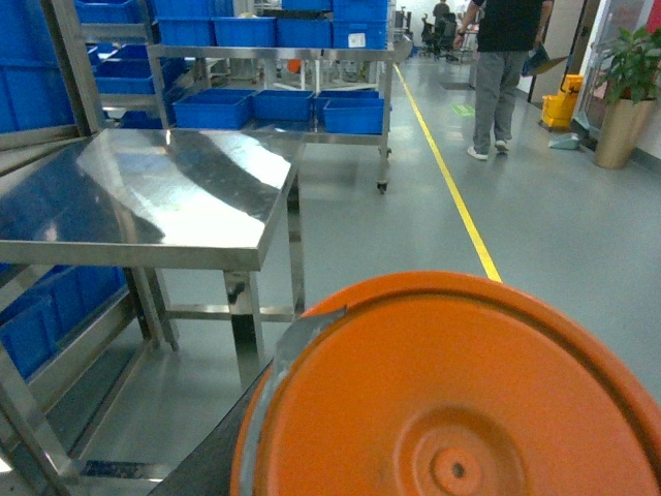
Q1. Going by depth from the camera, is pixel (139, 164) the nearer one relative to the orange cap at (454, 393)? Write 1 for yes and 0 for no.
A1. 0

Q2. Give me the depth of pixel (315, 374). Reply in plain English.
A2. The camera sees pixel (315, 374) at a depth of 12.4 centimetres.

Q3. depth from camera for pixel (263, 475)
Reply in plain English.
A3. The depth of pixel (263, 475) is 10.6 centimetres.

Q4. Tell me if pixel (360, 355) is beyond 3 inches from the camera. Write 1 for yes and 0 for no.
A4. 1

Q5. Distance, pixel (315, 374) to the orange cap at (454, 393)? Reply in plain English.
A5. The distance of pixel (315, 374) from the orange cap at (454, 393) is about 4.1 centimetres.

